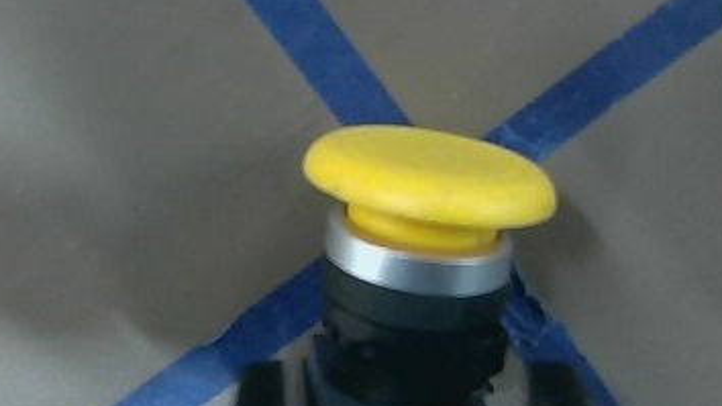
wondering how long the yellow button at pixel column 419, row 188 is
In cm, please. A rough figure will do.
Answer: Around 4 centimeters
